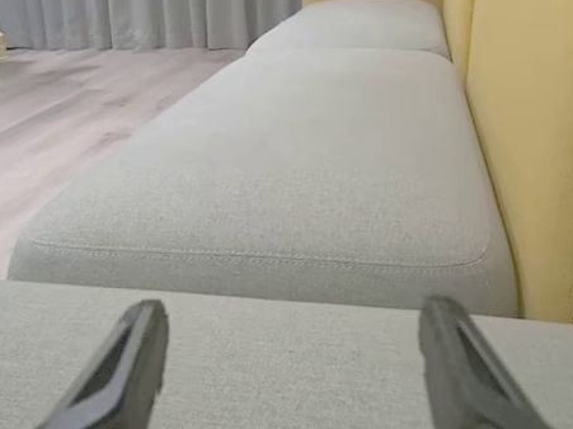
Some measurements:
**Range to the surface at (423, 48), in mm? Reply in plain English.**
From where the picture was taken, the surface at (423, 48) is about 1691 mm away.

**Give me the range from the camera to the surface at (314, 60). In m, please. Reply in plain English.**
The surface at (314, 60) lies at roughly 1.404 m from the camera.

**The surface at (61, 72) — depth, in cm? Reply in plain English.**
The z-distance from the camera to the surface at (61, 72) is 336.3 cm.

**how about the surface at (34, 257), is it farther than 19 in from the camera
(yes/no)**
yes

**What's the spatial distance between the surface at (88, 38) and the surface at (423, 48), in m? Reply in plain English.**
The real-world distance between the surface at (88, 38) and the surface at (423, 48) is approximately 2.947 m.

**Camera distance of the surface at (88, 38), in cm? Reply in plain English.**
The surface at (88, 38) lies at roughly 406.0 cm from the camera.

